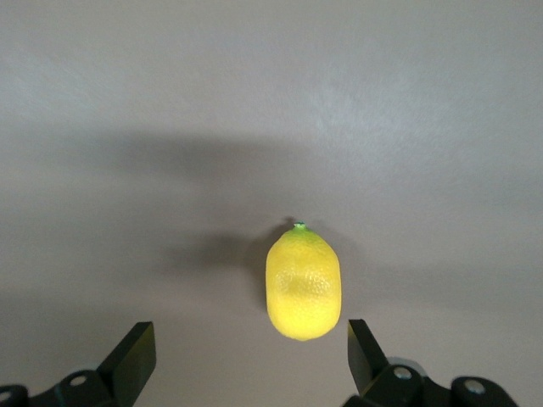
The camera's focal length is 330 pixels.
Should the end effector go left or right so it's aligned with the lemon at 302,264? right
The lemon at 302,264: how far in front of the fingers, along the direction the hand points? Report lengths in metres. 0.068 metres
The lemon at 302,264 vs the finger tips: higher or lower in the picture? higher
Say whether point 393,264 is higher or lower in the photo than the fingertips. higher
